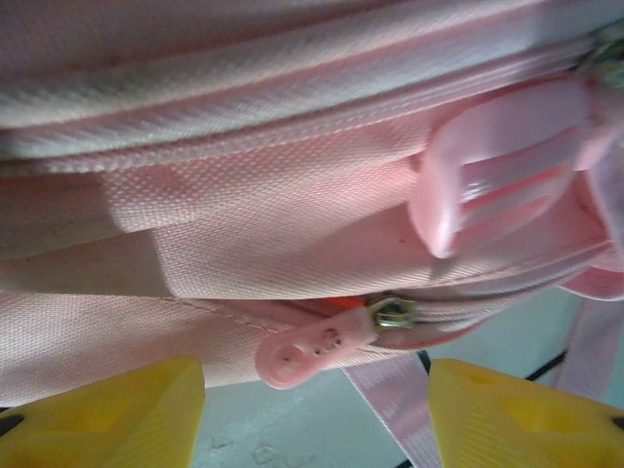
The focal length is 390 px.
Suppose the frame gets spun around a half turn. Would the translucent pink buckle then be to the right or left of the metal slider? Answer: left
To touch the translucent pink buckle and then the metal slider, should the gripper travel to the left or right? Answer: left
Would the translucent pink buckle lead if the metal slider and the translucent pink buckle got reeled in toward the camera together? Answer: yes
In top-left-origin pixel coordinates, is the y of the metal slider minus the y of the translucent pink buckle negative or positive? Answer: positive
